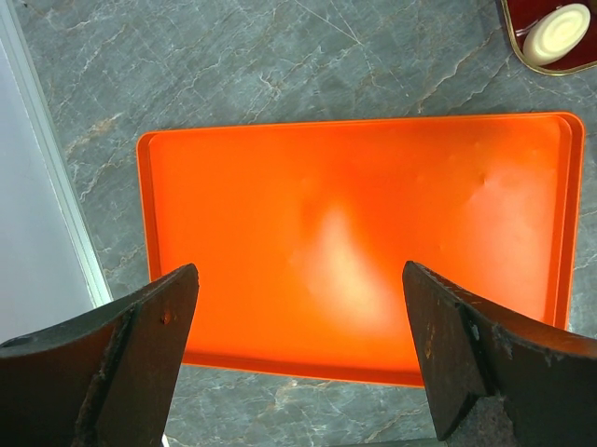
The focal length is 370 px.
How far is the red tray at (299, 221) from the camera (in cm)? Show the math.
Actual span ≈ 33.0 cm
Opposite edges: (149, 261), (573, 245)
Apparent span = sqrt((573 - 149)^2 + (261 - 245)^2) = 424 px
Depth = focal length * actual span / apparent span = 370 * 33.0 / 424 = 28.8 cm
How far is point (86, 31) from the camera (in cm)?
30.3
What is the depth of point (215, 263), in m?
0.313
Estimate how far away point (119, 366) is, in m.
0.086
